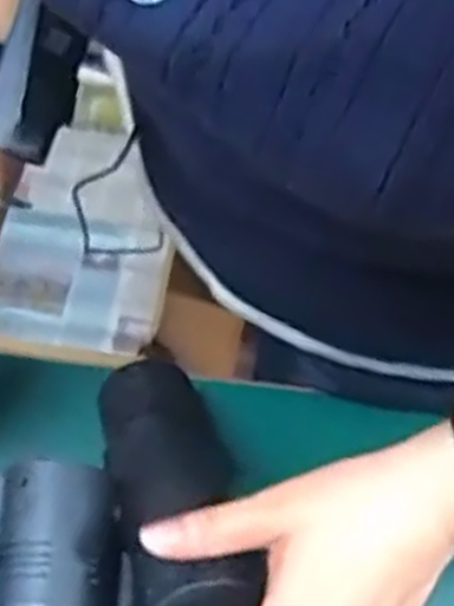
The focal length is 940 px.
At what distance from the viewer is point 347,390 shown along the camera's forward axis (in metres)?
0.52

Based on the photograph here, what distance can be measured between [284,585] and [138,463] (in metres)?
0.13

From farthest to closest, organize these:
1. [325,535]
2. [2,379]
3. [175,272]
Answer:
[175,272]
[2,379]
[325,535]

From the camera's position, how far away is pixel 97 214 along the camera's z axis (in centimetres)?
137.0

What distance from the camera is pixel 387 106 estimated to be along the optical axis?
22.6cm

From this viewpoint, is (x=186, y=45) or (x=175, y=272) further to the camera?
(x=175, y=272)

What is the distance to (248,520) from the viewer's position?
0.38m

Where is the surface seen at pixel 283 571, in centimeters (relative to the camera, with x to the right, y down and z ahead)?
(2.2, 10.7, 37.0)

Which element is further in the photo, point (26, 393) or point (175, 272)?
point (175, 272)

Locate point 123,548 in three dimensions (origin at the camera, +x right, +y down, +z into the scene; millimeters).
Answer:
(-50, 120, 448)

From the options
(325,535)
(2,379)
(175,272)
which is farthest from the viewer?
(175,272)

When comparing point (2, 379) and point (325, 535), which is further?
point (2, 379)

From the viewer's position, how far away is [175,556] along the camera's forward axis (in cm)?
37.6

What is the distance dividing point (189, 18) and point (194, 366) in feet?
2.48

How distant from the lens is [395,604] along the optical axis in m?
0.38

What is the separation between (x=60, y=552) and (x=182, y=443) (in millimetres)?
107

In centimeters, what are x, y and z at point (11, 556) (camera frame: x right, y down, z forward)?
(-9.6, 11.4, 40.7)

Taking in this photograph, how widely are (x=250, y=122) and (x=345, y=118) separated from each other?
0.03m

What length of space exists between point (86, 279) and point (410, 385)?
860mm

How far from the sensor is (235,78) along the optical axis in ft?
0.81

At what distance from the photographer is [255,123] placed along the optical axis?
25.3 centimetres

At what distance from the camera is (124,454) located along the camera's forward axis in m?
0.47
